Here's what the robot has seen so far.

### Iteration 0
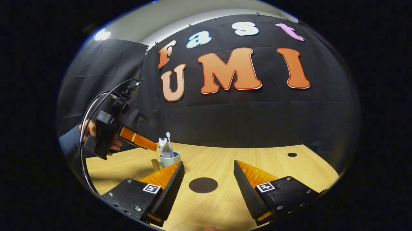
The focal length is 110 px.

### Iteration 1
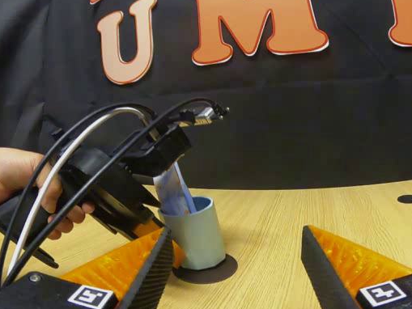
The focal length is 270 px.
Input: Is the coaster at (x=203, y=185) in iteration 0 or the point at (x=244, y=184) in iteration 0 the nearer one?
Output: point at (x=244, y=184) in iteration 0
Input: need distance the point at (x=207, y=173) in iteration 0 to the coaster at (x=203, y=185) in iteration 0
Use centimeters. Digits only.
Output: 7.9
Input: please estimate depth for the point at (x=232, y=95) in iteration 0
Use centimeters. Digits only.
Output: 56.5
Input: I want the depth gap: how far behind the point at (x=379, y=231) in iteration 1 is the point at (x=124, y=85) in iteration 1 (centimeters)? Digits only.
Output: 45.0
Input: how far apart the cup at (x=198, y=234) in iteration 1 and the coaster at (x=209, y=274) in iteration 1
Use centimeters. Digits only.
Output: 7.5
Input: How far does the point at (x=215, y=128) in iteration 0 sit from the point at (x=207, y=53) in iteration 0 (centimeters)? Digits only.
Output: 58.4
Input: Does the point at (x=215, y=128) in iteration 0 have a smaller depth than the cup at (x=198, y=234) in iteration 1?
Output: No
